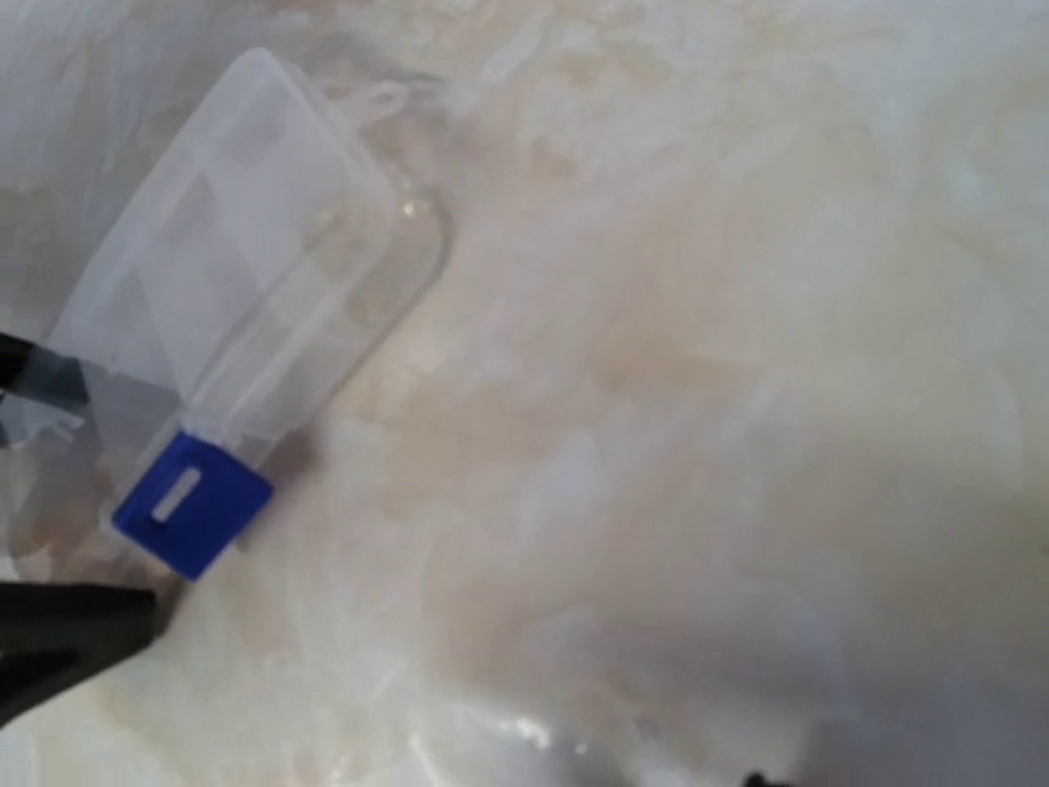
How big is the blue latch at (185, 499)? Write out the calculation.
True size ≈ 1.9 cm
Edge pixels: (149, 470), (234, 538)
Size in pixels = √((234 - 149)² + (538 - 470)²) = 109 px
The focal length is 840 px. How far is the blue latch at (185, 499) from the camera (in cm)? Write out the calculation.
Distance = focal length × true size / size in pixels = 840 × 1.9 / 109 = 14.6 cm
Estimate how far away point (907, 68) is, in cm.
10.8
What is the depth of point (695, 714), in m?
0.10
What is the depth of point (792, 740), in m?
0.10
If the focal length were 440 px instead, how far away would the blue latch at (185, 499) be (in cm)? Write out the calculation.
Distance = focal length × true size / size in pixels = 440 × 1.9 / 109 = 7.7 cm
